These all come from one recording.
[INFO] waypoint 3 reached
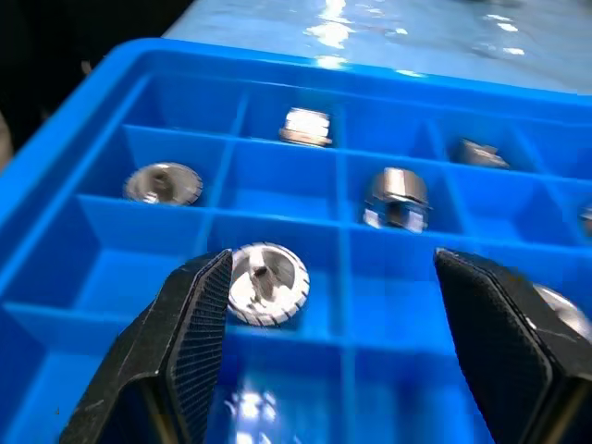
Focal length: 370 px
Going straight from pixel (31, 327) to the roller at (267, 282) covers 3.0in.
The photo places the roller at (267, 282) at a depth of 5.3in.
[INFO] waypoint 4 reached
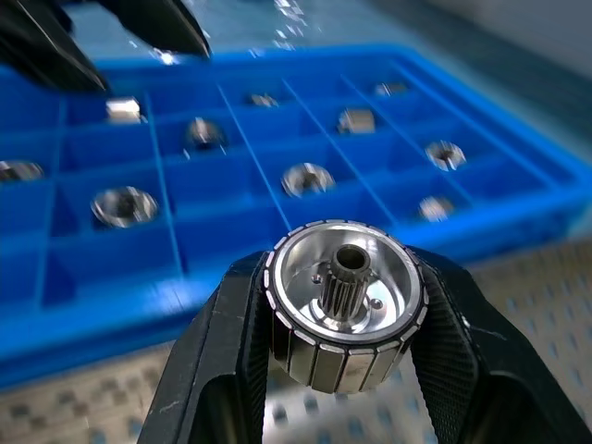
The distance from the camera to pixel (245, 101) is 12.1in.
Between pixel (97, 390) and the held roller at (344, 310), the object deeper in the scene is pixel (97, 390).
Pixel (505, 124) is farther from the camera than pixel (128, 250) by 2.5in.
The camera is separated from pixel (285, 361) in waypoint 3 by 4.9in.
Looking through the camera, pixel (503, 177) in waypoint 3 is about 7.1in away.
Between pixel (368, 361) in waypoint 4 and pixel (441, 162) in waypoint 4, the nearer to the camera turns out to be pixel (368, 361) in waypoint 4.
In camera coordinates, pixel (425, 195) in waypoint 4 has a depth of 9.3in.
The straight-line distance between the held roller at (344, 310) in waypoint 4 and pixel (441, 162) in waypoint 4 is 8.4in.
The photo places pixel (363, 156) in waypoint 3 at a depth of 6.9in.
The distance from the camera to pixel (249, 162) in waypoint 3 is 7.0in.
